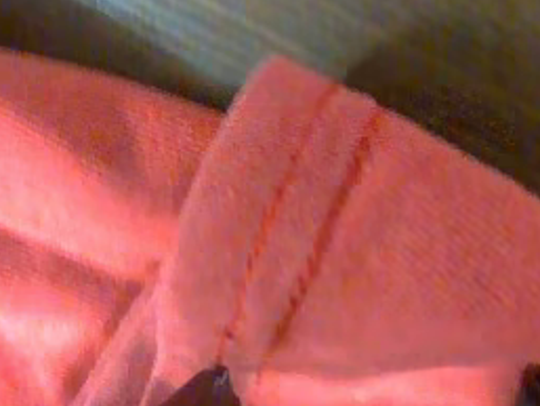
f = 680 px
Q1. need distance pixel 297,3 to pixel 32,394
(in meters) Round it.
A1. 0.07

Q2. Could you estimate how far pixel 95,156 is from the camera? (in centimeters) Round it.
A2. 9

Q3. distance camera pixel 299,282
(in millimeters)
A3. 84

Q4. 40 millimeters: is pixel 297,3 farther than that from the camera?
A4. Yes.

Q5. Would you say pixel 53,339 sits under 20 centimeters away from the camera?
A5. Yes.

